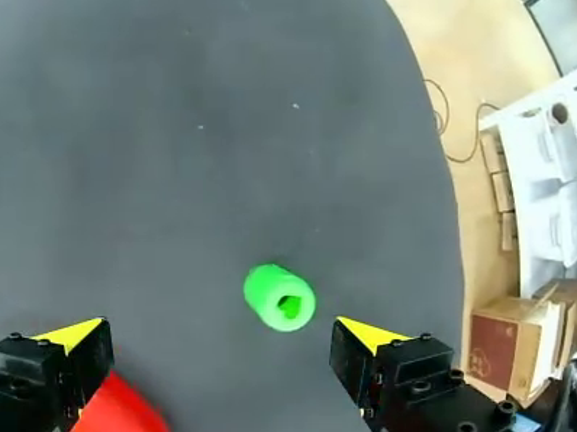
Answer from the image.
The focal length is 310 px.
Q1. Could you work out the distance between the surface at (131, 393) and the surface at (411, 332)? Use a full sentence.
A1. The surface at (131, 393) and the surface at (411, 332) are 18.5 cm apart.

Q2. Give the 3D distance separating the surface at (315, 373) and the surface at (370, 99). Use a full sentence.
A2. The vector from the surface at (315, 373) to the surface at (370, 99) has a length of 18.1 cm.

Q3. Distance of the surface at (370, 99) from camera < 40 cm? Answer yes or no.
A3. Yes.

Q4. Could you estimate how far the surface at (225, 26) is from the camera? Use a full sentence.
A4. The distance from the camera to the surface at (225, 26) is 17.8 cm.

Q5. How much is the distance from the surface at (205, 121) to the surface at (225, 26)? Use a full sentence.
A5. A straight line from the surface at (205, 121) to the surface at (225, 26) would be 7.5 cm long.

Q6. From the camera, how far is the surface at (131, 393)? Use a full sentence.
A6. The scene depth at the surface at (131, 393) is 14.6 cm.

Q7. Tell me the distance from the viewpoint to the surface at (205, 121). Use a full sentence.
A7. The camera is separated from the surface at (205, 121) by 17.0 cm.

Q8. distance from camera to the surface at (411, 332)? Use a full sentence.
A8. Relative to the camera, the surface at (411, 332) sits at a depth of 18.8 cm.

